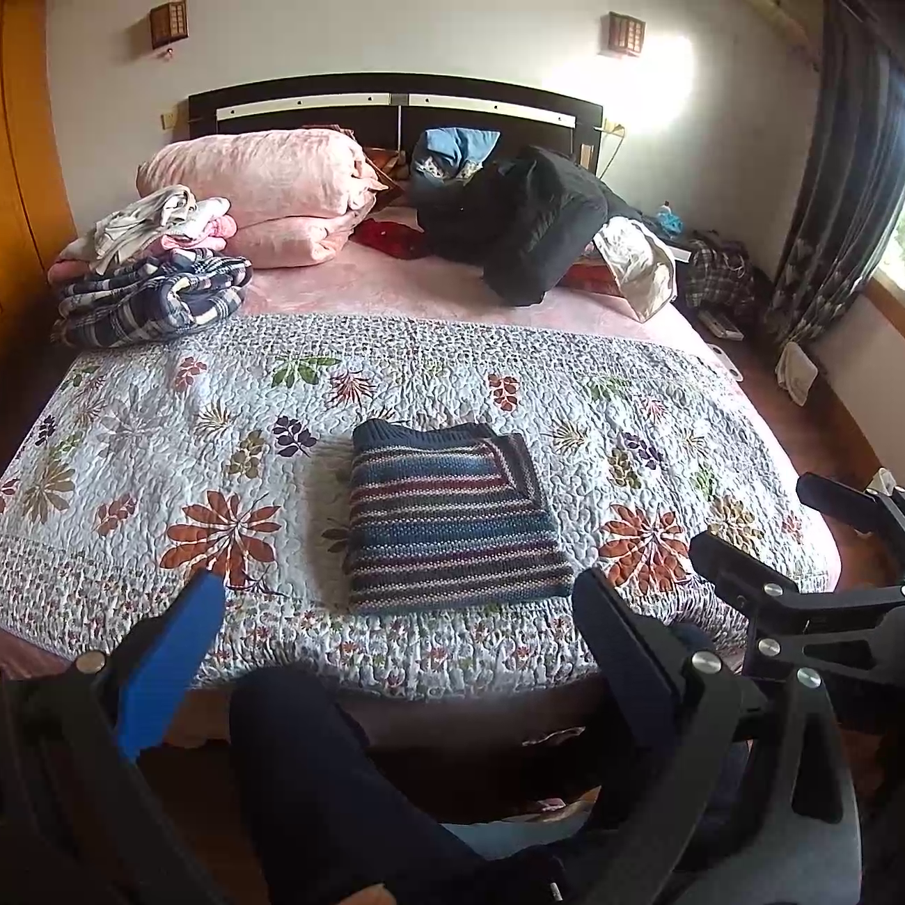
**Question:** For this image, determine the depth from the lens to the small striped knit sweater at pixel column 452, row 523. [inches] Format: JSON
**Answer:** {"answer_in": 19.4}

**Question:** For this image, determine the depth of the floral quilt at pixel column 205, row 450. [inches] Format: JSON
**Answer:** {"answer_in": 24.3}

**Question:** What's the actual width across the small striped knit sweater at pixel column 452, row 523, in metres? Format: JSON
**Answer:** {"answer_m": 0.240}

